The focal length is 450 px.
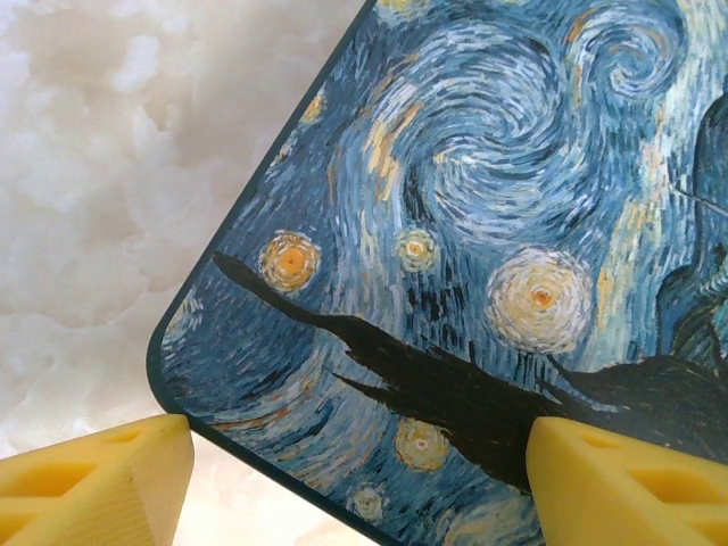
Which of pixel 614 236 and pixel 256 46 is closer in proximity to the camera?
pixel 614 236

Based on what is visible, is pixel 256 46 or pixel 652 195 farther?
pixel 256 46

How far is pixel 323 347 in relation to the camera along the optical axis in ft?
0.348

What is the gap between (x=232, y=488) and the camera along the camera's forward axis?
0.530 feet

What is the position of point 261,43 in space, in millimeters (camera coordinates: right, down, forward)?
(-39, -95, 181)

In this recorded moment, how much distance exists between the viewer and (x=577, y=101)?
109 millimetres

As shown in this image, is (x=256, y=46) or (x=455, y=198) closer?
(x=455, y=198)

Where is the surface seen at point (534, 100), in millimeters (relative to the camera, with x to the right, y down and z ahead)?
(44, -43, 109)

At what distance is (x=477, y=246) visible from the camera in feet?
0.350

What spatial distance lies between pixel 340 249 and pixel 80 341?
0.119 m

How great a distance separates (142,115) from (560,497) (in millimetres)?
187

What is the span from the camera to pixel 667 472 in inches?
2.79

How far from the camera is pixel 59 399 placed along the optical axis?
0.537ft

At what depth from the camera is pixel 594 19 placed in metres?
0.110

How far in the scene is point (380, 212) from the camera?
0.357 ft

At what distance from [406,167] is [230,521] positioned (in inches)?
5.46

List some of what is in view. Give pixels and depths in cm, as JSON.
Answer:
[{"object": "box", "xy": [455, 228], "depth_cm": 10.7}]

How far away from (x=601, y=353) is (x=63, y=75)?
21.2 centimetres
